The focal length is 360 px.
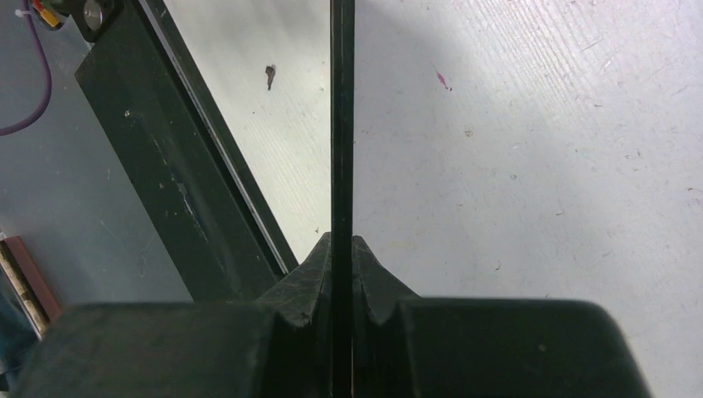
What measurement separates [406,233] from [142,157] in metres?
0.31

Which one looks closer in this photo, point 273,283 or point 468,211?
point 468,211

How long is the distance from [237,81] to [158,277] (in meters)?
0.27

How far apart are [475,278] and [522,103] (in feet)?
0.43

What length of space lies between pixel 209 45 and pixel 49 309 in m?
0.52

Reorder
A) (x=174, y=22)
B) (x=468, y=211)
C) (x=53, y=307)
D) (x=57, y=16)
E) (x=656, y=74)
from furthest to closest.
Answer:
(x=53, y=307), (x=57, y=16), (x=174, y=22), (x=468, y=211), (x=656, y=74)

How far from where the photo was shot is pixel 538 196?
24.3cm

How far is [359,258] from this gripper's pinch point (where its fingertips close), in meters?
0.04

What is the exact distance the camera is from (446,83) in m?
0.25

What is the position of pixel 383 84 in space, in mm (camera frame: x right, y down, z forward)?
(26, -86, 272)

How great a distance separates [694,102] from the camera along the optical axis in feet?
0.65

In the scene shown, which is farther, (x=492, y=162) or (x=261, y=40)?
(x=261, y=40)

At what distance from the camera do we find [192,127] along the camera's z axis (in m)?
0.37

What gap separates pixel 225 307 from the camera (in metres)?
0.03

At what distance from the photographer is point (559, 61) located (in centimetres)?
22.1

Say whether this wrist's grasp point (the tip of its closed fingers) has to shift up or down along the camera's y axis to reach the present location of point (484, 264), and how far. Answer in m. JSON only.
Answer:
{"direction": "down", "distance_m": 0.032}

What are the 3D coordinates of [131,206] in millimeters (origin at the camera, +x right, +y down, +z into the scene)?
(-266, 10, 437)

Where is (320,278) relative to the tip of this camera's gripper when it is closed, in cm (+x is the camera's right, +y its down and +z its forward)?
(-0.5, 0.3, -5.2)

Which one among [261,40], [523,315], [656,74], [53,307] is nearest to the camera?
[523,315]

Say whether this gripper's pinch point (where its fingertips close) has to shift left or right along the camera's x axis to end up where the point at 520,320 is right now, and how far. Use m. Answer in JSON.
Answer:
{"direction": "right", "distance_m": 0.018}

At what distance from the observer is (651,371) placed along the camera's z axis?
23.8 cm

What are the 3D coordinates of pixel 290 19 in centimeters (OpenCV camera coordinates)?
(-4.7, -14.6, 29.3)

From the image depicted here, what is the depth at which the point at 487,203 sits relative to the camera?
259mm

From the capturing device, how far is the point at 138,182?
0.42 m

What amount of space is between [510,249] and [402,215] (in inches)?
3.28

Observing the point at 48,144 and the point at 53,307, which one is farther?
the point at 53,307

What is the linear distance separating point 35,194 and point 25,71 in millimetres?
179
